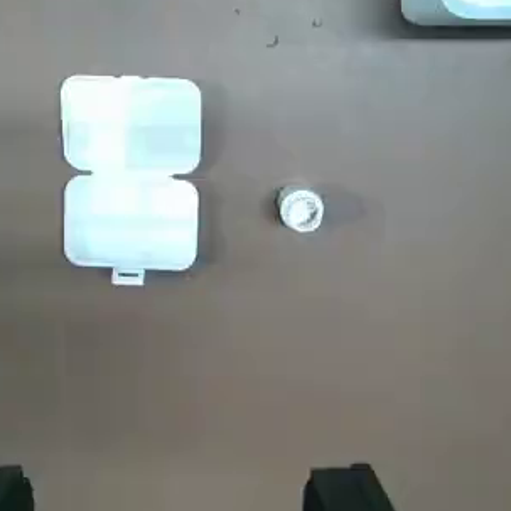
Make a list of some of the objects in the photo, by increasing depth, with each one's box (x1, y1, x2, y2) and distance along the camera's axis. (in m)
1. white bottle cap: [277, 186, 324, 233]; 0.511 m
2. white plastic box: [61, 76, 201, 285]; 0.540 m

